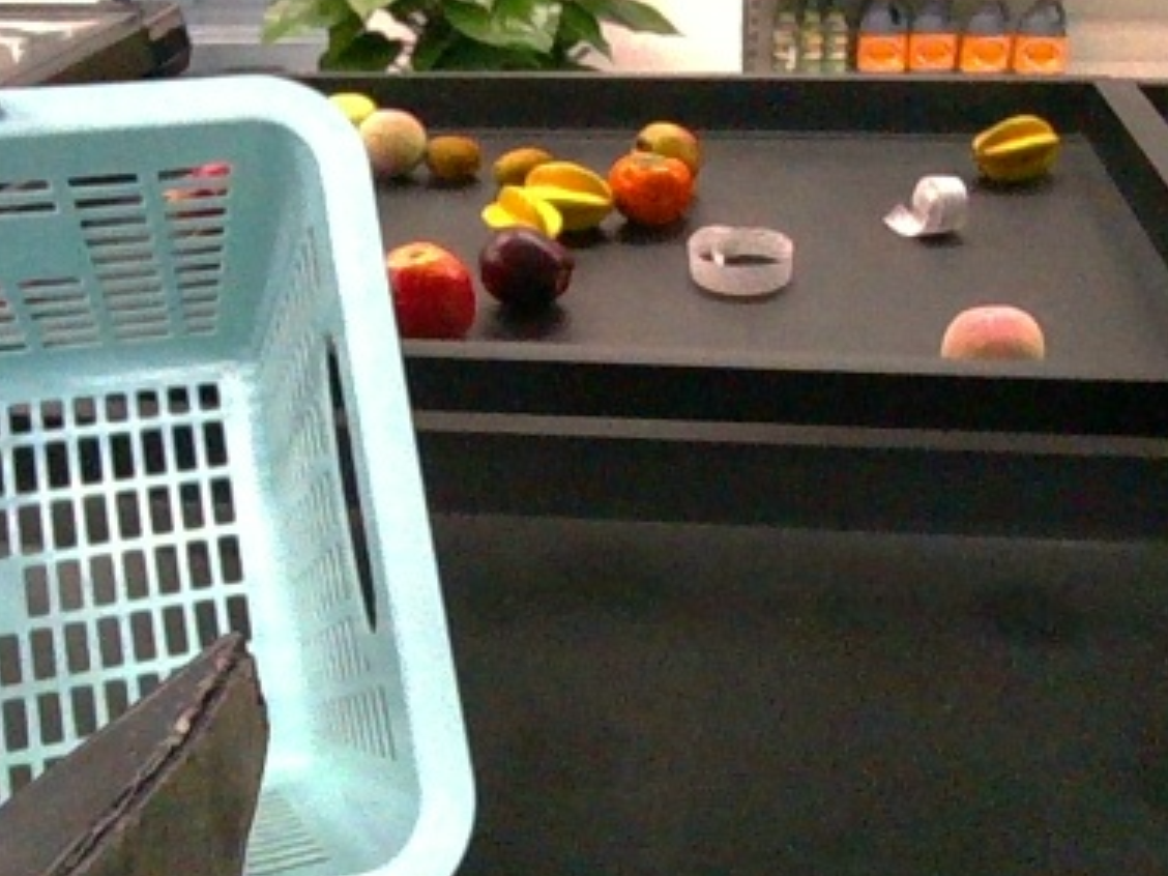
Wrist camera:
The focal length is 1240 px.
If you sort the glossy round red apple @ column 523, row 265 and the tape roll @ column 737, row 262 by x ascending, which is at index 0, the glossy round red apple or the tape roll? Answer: the glossy round red apple
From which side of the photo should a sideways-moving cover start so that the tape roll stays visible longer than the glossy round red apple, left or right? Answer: left
